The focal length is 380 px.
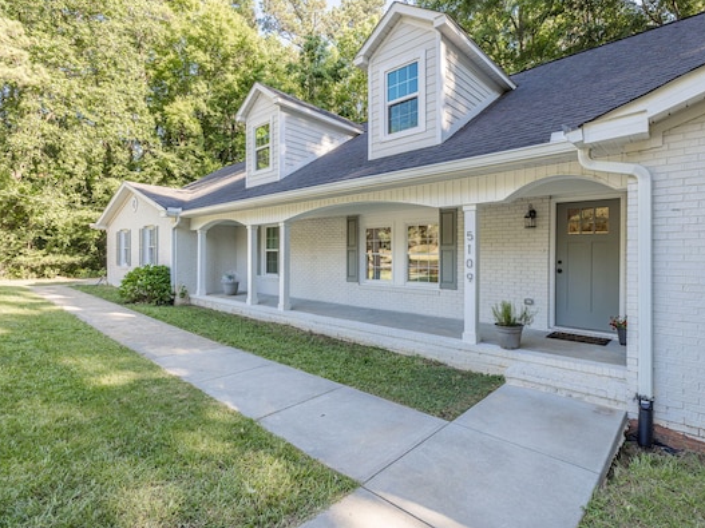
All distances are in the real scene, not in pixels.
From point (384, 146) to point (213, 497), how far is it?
5.81 metres

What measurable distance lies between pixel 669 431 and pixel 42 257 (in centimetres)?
2490

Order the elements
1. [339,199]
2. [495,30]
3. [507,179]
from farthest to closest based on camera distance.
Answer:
[495,30] > [339,199] > [507,179]

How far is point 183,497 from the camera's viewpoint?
102 inches

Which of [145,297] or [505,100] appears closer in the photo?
[505,100]

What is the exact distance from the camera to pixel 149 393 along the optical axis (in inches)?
175

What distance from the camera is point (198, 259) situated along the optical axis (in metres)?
11.3

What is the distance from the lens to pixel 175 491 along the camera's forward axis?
265cm

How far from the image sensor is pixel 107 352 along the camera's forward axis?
6.14 meters

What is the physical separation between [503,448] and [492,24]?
15731mm

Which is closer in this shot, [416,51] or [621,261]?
[621,261]

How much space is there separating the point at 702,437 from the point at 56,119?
79.3 feet

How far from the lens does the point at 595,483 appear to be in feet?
8.55

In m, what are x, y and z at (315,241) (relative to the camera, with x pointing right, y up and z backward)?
(-0.96, 0.62, -10.34)

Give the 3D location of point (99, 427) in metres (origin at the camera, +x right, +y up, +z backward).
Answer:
(-2.23, -1.45, -3.62)

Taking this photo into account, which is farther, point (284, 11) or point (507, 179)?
point (284, 11)

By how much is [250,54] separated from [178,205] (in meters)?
14.7

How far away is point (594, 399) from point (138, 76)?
23.8 metres

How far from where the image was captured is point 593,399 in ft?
12.6

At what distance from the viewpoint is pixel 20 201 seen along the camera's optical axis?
18.9 meters

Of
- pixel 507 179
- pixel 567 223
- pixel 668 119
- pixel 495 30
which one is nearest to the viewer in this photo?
pixel 668 119

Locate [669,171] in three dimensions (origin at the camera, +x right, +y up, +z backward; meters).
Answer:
(2.92, 0.85, -3.28)

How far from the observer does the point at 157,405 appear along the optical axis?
4.10m
